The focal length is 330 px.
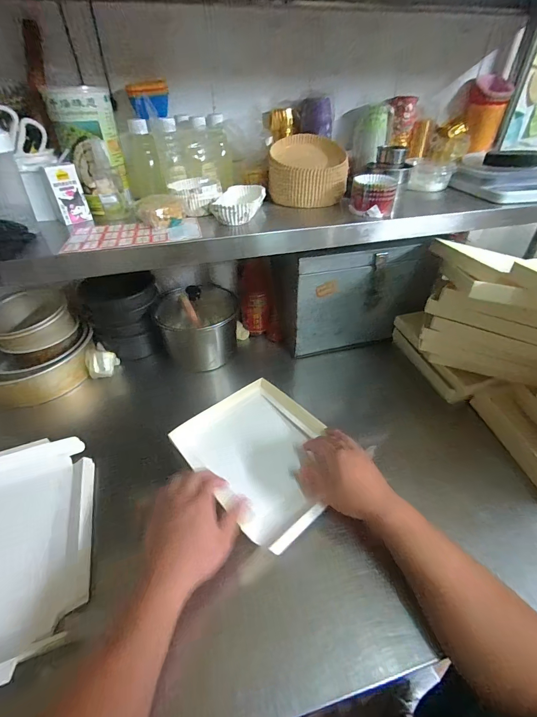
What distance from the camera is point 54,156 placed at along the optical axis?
555 mm

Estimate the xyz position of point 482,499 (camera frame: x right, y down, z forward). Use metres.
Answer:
(0.334, 0.219, 0.510)

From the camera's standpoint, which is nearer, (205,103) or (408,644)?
(408,644)

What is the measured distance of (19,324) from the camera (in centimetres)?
75.2

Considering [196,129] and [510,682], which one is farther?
[196,129]

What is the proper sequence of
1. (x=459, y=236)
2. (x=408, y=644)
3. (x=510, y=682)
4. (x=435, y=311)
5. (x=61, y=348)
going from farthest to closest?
1. (x=459, y=236)
2. (x=61, y=348)
3. (x=435, y=311)
4. (x=408, y=644)
5. (x=510, y=682)

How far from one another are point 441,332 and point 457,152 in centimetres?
45.5

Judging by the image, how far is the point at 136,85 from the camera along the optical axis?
22.13 inches

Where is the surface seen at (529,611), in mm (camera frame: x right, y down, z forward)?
(281, 273, 353)

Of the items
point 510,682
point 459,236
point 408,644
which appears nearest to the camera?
point 510,682

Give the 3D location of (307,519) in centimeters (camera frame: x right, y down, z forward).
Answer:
(5.6, 22.8, 46.4)

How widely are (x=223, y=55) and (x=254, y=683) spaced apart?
38.72 inches

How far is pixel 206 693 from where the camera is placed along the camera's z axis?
1.170 ft

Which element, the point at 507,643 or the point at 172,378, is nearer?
the point at 507,643

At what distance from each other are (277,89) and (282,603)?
0.877 meters

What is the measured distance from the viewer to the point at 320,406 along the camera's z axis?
81.8 centimetres

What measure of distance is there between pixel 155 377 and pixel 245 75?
0.652 meters

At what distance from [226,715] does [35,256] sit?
0.658 meters

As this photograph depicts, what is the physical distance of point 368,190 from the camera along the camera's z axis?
552 millimetres

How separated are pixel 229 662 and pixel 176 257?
0.732 metres

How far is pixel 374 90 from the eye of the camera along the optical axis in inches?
27.36

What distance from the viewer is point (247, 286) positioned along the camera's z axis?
0.796m

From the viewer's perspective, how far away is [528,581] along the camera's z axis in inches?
16.92
